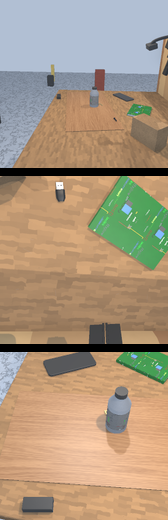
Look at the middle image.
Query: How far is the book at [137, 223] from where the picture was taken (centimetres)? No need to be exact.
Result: 38 cm, roughly.
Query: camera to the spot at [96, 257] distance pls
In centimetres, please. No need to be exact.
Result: Its depth is about 41 cm.
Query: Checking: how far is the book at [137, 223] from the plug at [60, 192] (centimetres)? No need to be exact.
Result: ~16 cm
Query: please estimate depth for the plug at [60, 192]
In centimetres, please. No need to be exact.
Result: Somewhere near 35 cm.
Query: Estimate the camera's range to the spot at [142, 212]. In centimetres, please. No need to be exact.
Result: It's about 38 cm away.
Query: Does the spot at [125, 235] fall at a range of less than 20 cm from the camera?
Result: No.
